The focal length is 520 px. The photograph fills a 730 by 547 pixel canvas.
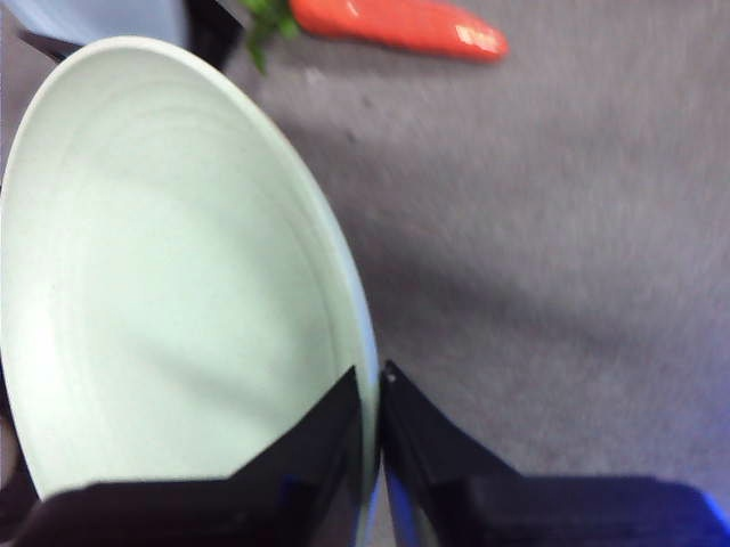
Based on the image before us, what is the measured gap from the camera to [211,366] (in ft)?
0.571

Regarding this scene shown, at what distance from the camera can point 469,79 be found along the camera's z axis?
301mm

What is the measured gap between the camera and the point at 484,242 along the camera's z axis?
0.280m

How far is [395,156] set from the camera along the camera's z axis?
1.018 ft

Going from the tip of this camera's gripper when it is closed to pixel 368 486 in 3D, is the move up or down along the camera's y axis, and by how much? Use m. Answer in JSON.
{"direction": "down", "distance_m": 0.019}

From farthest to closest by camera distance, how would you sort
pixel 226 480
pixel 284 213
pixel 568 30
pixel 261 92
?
pixel 261 92, pixel 568 30, pixel 284 213, pixel 226 480

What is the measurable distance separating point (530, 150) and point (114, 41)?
207 millimetres

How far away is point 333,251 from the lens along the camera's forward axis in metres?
0.109

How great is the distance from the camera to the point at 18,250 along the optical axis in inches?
8.16

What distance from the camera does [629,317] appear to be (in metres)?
0.247

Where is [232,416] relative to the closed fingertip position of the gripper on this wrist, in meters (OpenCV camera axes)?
(-0.047, 0.020, 0.039)

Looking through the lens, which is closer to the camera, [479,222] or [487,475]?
[487,475]

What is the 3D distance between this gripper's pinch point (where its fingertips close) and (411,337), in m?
0.156

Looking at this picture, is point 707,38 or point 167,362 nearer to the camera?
point 167,362

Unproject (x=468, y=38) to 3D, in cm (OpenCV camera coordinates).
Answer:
(5.2, -13.0, 28.5)

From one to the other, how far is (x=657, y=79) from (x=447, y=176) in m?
0.114

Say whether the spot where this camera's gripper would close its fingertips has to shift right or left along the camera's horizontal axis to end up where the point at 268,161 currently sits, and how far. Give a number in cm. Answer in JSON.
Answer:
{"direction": "left", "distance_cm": 2.6}

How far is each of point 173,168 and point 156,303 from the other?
5.0 centimetres

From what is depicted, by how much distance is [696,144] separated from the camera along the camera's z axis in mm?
248

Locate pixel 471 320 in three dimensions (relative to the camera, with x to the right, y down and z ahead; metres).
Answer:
(0.052, 0.025, 0.275)

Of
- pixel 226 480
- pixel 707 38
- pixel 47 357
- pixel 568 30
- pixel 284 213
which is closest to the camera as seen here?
pixel 226 480

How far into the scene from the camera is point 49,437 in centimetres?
20.8

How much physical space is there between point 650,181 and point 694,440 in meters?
0.121

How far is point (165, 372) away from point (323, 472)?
0.415ft

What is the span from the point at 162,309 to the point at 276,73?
0.763ft

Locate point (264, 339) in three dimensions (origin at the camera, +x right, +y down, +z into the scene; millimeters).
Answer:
(-34, 20, 159)

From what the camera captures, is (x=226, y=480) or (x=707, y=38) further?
(x=707, y=38)
